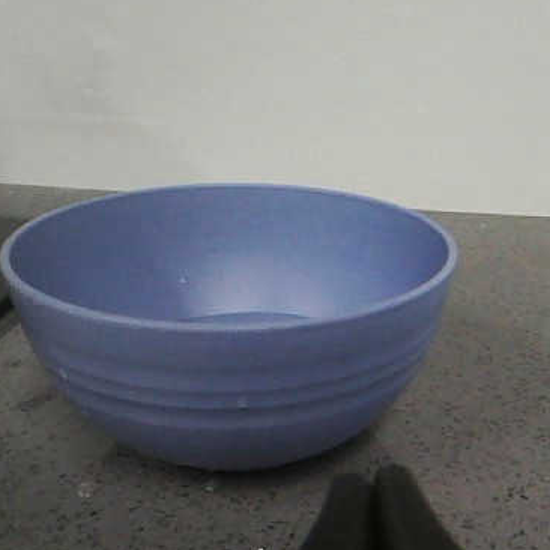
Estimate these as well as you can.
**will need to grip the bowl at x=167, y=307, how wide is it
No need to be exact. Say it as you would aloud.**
twelve centimetres

